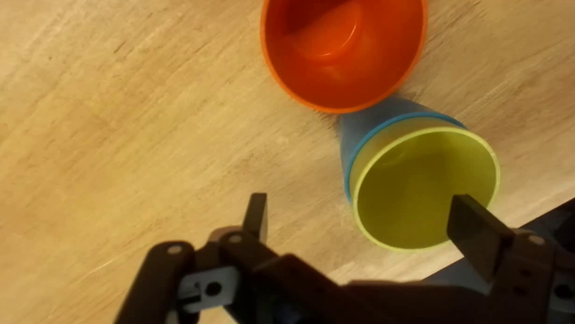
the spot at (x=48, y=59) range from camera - 23.7 centimetres
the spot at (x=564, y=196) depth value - 31.0 centimetres
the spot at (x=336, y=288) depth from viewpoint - 8.5 centimetres
